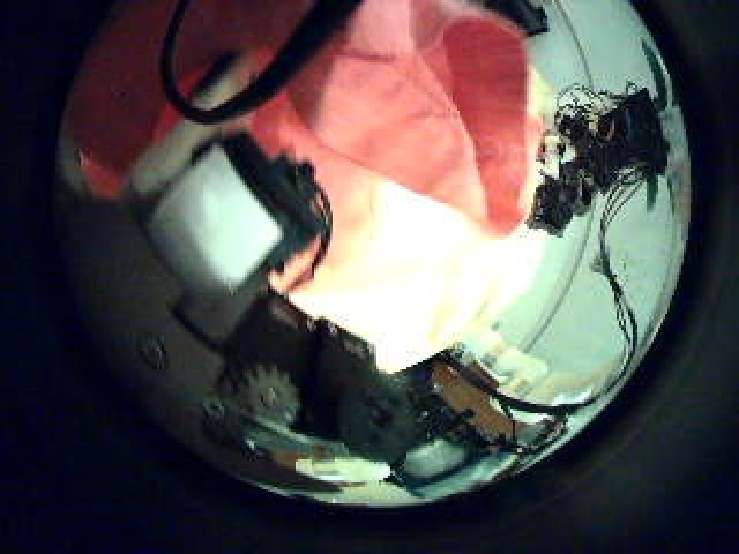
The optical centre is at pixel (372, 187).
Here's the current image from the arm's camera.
[request] For this image, determine the depth of the point at [398, 296]. Give it in cm.
[reply] 23 cm
[request] Checking: how far is the point at [451, 317] from my camera right now in cm?
[reply] 29 cm
[request] What's the depth of the point at [437, 326] in this frame in cm?
[reply] 28 cm
[request] Can you tell if the point at [465, 271] is more than 10 cm away from the camera?
[reply] yep
[request] Work out which of the point at [527, 245] and the point at [368, 294] is closer to the camera.
[reply] the point at [368, 294]
[request] Depth to the point at [414, 294], please. Give it in cm.
[reply] 24 cm
[request] Work out how far the point at [368, 294] is from the point at [437, 326]. Give it in cm.
[reply] 21 cm
